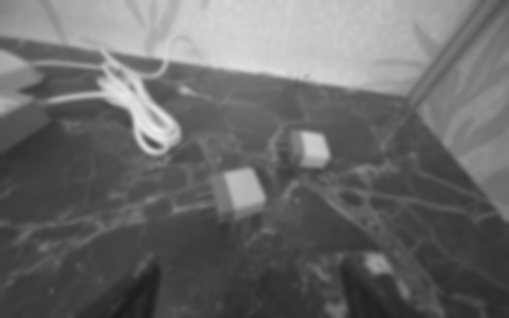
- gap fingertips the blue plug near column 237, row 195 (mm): 74
